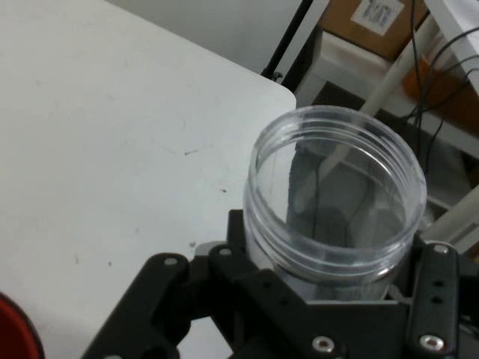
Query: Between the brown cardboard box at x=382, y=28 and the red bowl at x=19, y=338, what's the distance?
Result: 114.3 centimetres
